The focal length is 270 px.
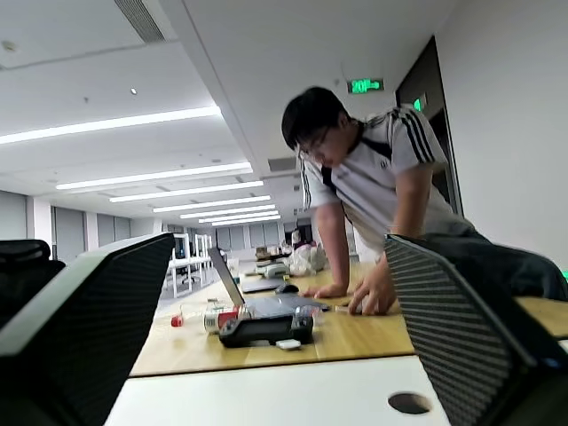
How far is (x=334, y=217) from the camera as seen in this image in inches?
39.44

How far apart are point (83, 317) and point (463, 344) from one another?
3.43 inches

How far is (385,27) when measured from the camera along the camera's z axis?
2069 millimetres

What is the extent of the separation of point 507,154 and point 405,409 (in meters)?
1.866

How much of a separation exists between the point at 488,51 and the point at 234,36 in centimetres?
172.0

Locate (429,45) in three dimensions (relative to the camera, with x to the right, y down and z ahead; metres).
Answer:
(1.217, -1.537, 2.271)

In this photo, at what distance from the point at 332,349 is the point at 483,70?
6.865 feet

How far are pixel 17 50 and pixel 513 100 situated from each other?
346.2 centimetres

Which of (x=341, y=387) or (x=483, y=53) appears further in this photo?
(x=483, y=53)

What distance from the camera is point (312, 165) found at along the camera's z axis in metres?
1.013

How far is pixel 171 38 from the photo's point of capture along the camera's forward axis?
211.4 cm

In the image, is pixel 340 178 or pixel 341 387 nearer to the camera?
pixel 341 387

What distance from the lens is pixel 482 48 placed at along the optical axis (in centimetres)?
169.8

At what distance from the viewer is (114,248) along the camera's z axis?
0.074m

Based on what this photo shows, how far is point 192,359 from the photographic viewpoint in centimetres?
52.3

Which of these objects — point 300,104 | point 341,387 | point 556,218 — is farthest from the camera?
point 556,218

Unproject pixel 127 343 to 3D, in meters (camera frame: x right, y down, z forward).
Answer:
(-0.044, 0.032, 0.075)

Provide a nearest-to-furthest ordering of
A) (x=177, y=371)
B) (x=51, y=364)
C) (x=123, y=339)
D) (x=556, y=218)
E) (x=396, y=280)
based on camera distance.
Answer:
1. (x=51, y=364)
2. (x=123, y=339)
3. (x=396, y=280)
4. (x=177, y=371)
5. (x=556, y=218)

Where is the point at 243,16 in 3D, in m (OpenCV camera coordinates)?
(-0.291, -1.479, 1.885)

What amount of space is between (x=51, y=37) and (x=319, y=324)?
2793mm

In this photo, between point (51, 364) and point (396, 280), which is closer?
point (51, 364)

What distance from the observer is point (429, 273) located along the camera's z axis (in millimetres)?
73

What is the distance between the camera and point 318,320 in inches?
26.96
